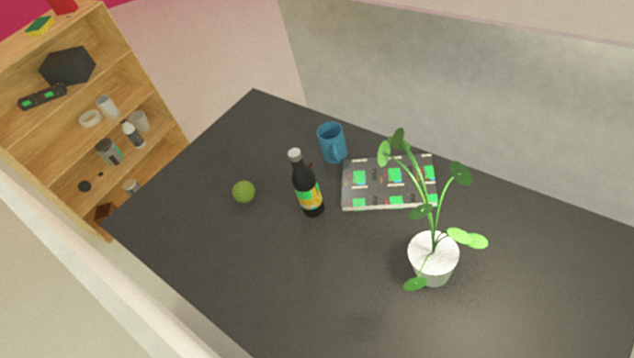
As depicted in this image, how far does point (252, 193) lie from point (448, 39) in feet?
2.35

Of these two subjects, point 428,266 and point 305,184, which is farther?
point 305,184

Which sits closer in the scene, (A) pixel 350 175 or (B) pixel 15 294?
(A) pixel 350 175

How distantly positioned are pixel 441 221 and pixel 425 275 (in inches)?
8.04

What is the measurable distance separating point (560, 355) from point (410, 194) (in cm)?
46.7

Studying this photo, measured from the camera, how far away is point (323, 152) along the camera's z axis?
1212mm

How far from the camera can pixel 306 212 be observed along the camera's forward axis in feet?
3.63

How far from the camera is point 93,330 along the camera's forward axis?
1747 mm

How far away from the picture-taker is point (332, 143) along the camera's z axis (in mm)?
1163

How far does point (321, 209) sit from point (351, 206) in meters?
0.08

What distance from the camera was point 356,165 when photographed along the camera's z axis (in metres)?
1.18

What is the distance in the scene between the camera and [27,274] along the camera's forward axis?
2.01m

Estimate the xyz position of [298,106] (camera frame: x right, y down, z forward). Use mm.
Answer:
(-66, -252, 1430)

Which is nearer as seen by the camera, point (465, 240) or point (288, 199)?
point (465, 240)

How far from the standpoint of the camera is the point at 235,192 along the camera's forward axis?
116.3cm

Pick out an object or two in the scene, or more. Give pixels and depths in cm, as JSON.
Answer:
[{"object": "mug", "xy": [332, 145], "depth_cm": 115.9}, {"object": "book", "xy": [386, 184], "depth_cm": 111.6}, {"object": "bottle", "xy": [305, 185], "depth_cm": 101.3}]

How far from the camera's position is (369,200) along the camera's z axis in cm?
109.3

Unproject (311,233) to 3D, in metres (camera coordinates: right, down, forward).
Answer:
(-0.016, 0.144, 1.088)
